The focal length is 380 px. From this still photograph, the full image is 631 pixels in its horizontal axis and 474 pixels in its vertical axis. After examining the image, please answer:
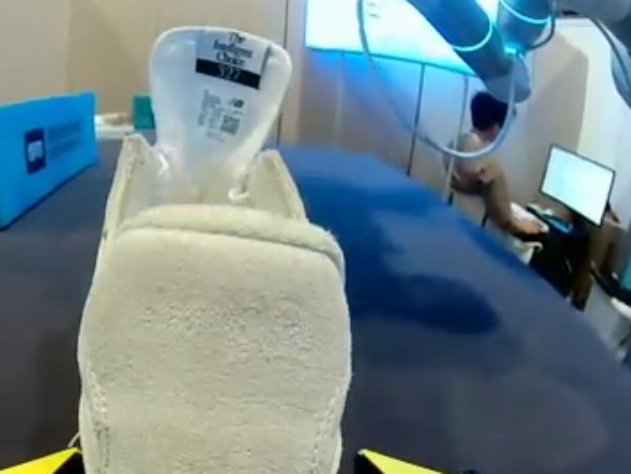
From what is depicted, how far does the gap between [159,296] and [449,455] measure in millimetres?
169

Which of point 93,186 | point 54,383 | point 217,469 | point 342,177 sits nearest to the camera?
point 217,469

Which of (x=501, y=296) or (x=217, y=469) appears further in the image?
(x=501, y=296)

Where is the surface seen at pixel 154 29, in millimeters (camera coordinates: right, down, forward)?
(-896, -1373, 1997)

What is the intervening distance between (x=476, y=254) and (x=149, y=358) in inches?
17.47

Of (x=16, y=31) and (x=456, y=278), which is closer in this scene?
(x=456, y=278)

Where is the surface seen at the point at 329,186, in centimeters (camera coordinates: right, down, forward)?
(2.4, -7.9, 59.7)

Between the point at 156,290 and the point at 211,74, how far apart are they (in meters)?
0.148

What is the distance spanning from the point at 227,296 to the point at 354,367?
0.164 metres

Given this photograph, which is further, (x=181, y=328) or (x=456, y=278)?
(x=456, y=278)

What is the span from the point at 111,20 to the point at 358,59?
156.9 centimetres

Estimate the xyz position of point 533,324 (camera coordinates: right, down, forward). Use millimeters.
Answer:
(210, 67, 309)

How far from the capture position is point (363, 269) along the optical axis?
13.28 inches

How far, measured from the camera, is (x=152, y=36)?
2.012m

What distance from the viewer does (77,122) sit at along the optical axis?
1.680 feet

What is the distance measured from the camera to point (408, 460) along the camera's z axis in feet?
0.505

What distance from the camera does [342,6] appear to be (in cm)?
176.0

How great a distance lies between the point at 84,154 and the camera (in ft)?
1.831

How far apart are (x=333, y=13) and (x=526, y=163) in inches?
59.67

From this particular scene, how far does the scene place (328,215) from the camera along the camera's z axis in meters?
0.461

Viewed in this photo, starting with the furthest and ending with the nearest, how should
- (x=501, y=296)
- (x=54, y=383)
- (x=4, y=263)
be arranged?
(x=501, y=296)
(x=4, y=263)
(x=54, y=383)

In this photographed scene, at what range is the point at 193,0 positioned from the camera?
6.358 ft

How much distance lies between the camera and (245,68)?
172mm
